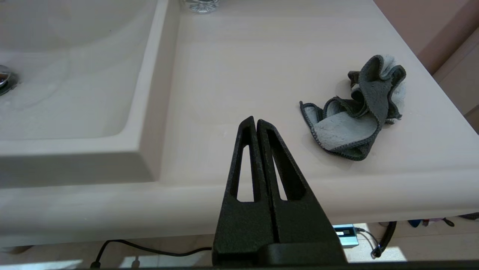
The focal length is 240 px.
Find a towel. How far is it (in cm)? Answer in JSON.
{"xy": [355, 116], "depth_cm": 26.1}
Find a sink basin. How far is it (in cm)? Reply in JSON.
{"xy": [67, 74], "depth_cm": 39.8}
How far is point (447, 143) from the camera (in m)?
0.288
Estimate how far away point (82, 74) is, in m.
0.394
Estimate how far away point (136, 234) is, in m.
0.244
